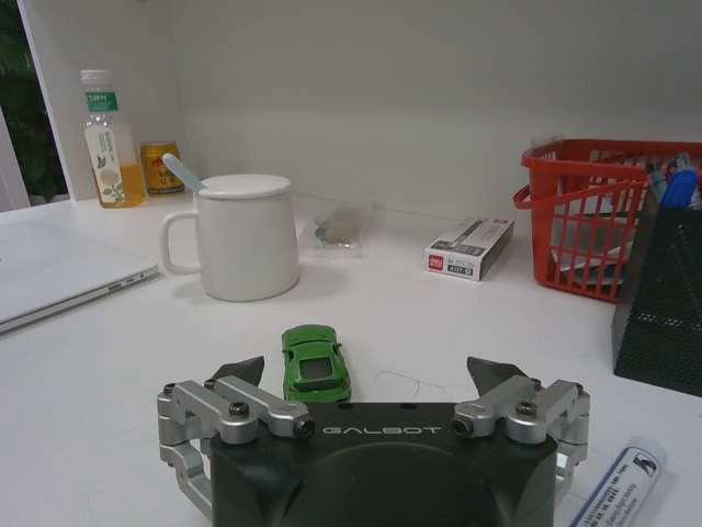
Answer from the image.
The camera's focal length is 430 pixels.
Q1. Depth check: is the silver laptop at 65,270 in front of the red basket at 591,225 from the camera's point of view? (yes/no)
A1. no

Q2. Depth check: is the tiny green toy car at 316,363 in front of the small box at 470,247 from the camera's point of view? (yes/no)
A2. yes

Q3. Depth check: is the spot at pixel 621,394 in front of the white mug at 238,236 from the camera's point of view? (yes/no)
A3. yes

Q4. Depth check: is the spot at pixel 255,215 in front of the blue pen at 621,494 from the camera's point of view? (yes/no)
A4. no

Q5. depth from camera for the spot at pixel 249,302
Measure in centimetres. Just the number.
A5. 37.6

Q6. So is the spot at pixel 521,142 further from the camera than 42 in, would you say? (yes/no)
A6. no

